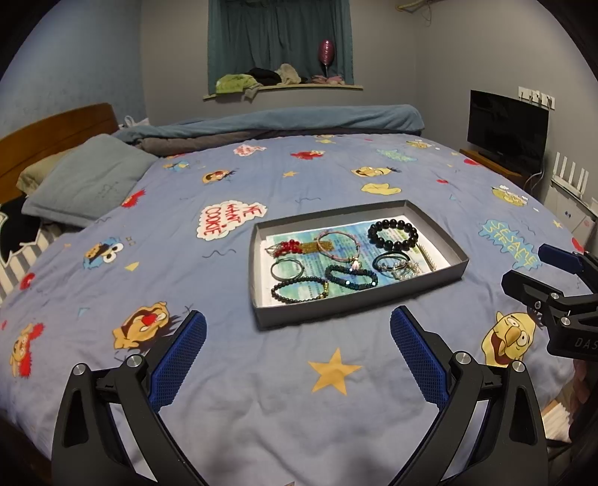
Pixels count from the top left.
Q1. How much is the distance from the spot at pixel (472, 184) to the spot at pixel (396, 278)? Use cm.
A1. 54.1

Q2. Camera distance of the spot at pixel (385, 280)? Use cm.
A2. 29.9

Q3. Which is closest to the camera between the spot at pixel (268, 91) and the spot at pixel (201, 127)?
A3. spot at pixel (201, 127)

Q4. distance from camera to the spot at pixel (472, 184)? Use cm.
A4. 55.5

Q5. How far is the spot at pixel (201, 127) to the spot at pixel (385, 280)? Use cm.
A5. 120.7

